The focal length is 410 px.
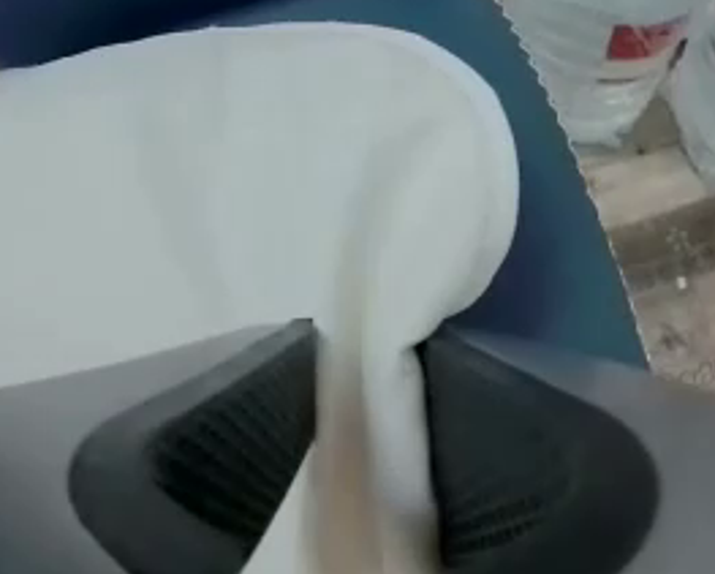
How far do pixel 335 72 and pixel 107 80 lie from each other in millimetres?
108

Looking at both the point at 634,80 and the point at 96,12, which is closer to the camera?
the point at 96,12

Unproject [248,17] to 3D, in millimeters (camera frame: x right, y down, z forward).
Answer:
(-67, -153, 200)

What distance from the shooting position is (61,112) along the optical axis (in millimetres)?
153

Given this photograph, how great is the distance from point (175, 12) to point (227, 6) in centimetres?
3.5

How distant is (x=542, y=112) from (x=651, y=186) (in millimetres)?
590

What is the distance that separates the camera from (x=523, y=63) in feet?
0.54

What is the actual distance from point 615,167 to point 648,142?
0.270 ft

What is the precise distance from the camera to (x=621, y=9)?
0.33 m

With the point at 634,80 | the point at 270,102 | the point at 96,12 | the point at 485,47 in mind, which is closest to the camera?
the point at 270,102

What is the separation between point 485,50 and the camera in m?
0.17

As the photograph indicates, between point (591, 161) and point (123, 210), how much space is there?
68.2cm

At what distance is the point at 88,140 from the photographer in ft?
0.49

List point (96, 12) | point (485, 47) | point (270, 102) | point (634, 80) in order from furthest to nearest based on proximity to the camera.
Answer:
point (634, 80)
point (96, 12)
point (485, 47)
point (270, 102)

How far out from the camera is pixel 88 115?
0.15 m

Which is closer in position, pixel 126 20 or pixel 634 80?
pixel 126 20

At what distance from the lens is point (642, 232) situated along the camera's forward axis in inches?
22.86

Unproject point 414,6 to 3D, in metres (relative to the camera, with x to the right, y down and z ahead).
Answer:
(0.031, -0.144, 0.179)

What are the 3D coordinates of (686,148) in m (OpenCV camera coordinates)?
(0.565, -0.192, 0.562)

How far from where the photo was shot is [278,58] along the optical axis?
130 mm

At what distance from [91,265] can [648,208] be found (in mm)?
728

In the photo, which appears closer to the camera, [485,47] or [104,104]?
[104,104]

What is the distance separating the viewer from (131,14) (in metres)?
0.20
